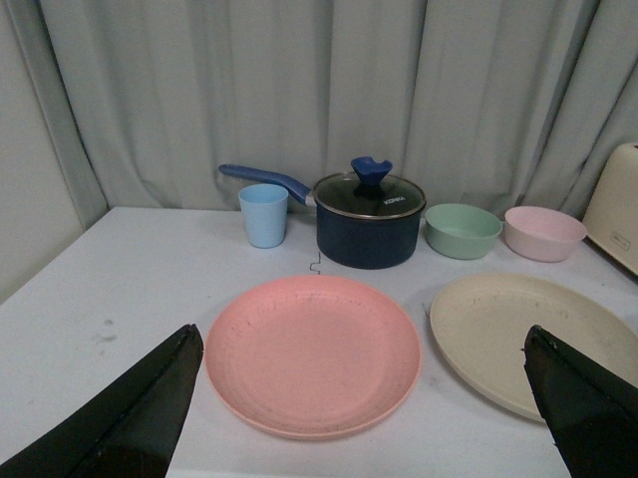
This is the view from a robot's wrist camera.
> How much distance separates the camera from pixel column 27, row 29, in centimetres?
53.1
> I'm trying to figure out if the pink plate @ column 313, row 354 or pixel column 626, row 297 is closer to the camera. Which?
pink plate @ column 313, row 354
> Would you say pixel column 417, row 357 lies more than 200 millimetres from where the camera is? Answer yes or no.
Yes.
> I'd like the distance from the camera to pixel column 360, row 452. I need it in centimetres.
34.7
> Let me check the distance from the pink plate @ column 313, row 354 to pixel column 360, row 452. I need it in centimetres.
11.8
